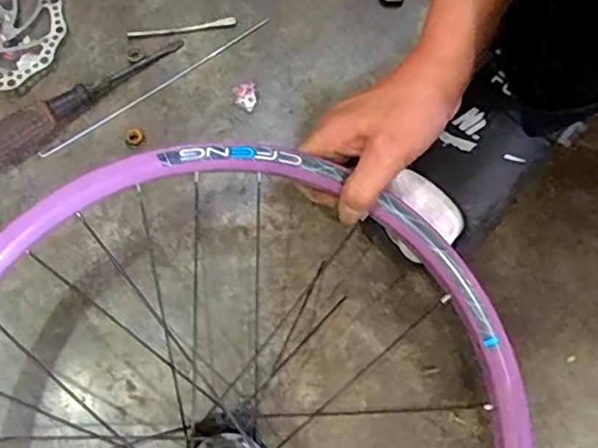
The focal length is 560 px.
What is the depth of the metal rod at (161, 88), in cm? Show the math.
Opposite edges: (41, 157), (268, 21)
Real size ≈ 25.1 cm
Size in pixels = √((268 - 41)² + (157 - 21)²) = 265 px
Depth = focal length · real size / size in pixels = 560 · 25.1 / 265 = 53.0 cm
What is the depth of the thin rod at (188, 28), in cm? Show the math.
Opposite edges: (127, 37), (236, 21)
Real size ≈ 10.8 cm
Size in pixels = √((236 - 127)² + (37 - 21)²) = 110 px
Depth = focal length · real size / size in pixels = 560 · 10.8 / 110 = 55.0 cm
